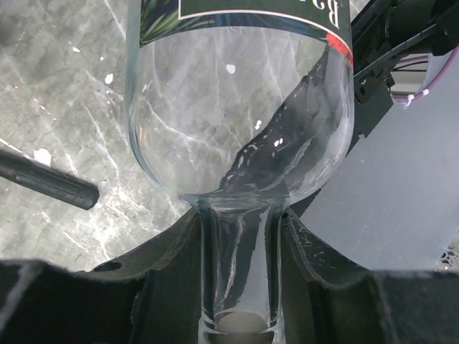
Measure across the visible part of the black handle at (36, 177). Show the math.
Actual size ~ 1.8 cm
Endpoints: (32, 189), (41, 166)
Size in the image = sqrt((41 - 32)**2 + (189 - 166)**2) = 25 px
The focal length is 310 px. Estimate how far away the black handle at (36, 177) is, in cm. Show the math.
Distance from the camera = focal length * actual size / size in the image = 310 * 1.8 / 25 = 22.3 cm
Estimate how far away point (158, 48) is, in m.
0.093
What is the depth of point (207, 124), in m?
0.093
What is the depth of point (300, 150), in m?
0.100
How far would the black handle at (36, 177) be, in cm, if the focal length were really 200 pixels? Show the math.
Distance from the camera = focal length * actual size / size in the image = 200 * 1.8 / 25 = 14.4 cm
